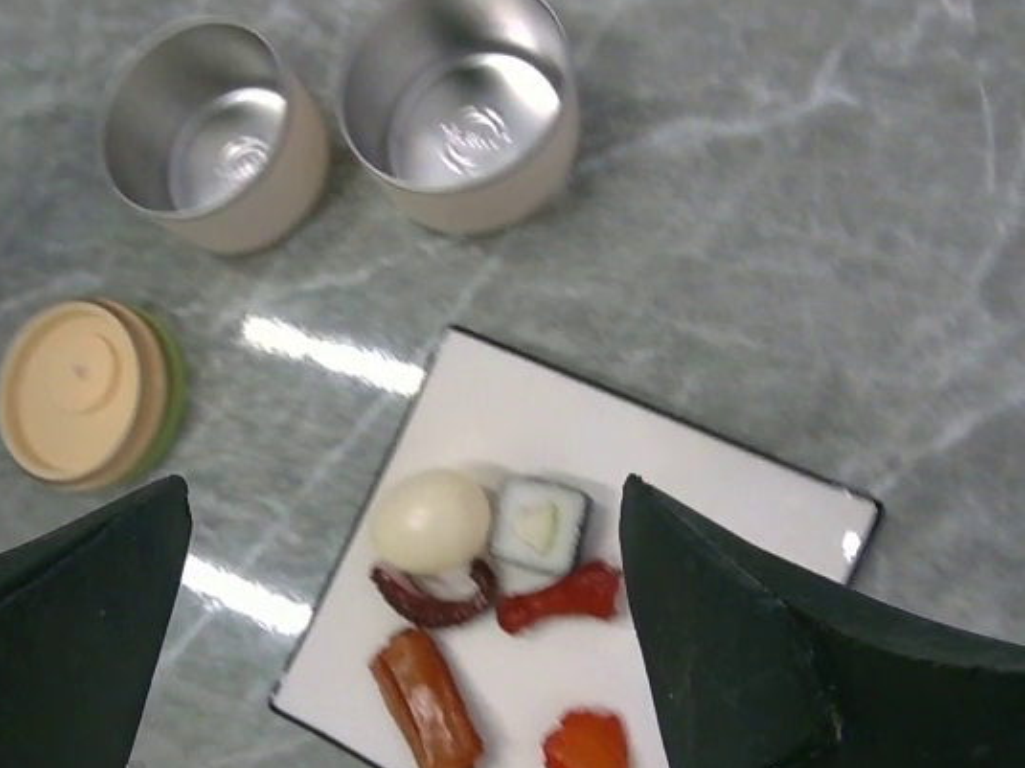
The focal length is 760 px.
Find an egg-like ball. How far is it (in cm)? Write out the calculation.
Location: (432, 518)
Opposite edges: (372, 522), (491, 522)
Span in pixels = 491 − 372 = 119 px
True span ≈ 5.7 cm
Distance = focal length × true span / span in pixels = 760 × 5.7 / 119 = 36.4 cm
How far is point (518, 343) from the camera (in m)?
0.40
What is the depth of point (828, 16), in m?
0.38
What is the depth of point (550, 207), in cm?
40.4
